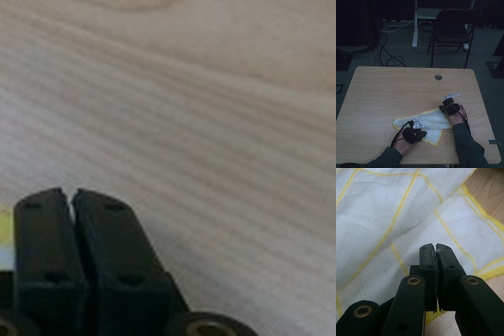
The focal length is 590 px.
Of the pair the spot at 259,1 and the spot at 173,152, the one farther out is the spot at 259,1.
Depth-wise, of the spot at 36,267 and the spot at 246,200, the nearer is the spot at 36,267.
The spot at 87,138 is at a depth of 0.130 meters.
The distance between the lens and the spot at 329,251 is 0.130 meters.
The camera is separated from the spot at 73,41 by 0.140 meters.
